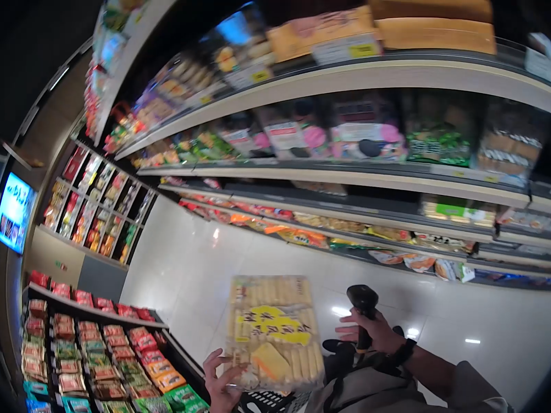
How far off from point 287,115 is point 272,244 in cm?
146.0

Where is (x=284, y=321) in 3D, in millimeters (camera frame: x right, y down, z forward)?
(20, 254, 421)

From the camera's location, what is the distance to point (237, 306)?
17.30 inches

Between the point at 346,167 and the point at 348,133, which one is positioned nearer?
the point at 348,133

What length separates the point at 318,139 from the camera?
18.14 inches

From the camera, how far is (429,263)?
897mm

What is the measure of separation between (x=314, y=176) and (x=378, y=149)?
358 millimetres

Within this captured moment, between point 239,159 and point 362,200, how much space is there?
1.511 ft

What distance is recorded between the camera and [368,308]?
389 millimetres

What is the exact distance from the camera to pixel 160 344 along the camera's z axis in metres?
1.67

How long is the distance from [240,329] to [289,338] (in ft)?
0.36

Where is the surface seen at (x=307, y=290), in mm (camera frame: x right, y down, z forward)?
(78, 207, 486)

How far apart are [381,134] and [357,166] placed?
0.13 meters

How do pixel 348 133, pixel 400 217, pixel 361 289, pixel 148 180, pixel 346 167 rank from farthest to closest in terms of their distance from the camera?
1. pixel 148 180
2. pixel 400 217
3. pixel 346 167
4. pixel 361 289
5. pixel 348 133

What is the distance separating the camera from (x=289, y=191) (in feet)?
3.01

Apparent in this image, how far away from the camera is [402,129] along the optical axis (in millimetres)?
344

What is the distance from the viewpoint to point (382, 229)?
34.12 inches

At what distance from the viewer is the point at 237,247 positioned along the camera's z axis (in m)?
2.14

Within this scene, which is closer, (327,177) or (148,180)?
(327,177)

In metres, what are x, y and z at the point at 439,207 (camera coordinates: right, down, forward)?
(0.495, 0.004, 0.499)

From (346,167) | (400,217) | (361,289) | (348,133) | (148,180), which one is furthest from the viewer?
(148,180)

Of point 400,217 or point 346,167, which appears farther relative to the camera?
point 400,217

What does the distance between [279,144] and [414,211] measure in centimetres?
48.2
